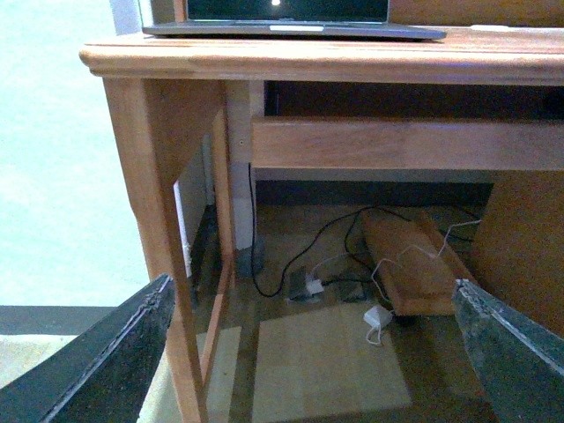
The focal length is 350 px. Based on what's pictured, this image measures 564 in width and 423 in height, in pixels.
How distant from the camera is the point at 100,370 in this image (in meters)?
0.067

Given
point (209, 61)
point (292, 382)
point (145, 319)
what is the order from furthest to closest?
point (292, 382)
point (209, 61)
point (145, 319)

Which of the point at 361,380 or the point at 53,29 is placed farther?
the point at 361,380

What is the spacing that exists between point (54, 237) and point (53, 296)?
17.3cm

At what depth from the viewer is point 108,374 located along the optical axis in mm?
70

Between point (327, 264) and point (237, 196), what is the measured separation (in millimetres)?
378

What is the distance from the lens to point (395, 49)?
29.0 cm

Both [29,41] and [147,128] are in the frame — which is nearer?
[147,128]

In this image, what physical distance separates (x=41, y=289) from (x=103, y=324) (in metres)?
0.896

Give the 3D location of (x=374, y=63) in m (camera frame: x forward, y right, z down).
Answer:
(0.281, 0.074, -0.122)

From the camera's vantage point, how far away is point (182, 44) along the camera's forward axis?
0.964 feet

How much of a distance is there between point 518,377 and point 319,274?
1019 mm

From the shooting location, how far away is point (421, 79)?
287 mm

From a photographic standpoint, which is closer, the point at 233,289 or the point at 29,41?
the point at 29,41

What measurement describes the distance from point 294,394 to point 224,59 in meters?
0.739

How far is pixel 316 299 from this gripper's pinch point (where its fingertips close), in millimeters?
928

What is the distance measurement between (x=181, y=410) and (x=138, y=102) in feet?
1.711

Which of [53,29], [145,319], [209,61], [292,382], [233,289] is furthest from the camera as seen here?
[233,289]

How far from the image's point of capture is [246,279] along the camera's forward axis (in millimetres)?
1054

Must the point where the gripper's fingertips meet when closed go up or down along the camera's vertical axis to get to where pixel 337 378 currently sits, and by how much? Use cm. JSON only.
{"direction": "down", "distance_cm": 35.9}

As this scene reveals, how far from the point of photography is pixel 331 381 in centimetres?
81.6

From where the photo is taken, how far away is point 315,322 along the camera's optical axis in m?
0.936

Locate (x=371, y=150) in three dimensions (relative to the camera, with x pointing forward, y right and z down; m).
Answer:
(0.335, 0.086, -0.063)

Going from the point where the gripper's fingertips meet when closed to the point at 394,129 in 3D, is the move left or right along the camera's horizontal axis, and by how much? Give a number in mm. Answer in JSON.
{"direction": "right", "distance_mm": 97}

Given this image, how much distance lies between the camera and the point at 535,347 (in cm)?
7.2

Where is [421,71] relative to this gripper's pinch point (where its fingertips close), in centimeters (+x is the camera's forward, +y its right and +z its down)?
(18.2, 10.5, -13.9)

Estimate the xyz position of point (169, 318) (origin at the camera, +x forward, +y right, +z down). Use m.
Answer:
(0.099, -0.032, 0.029)
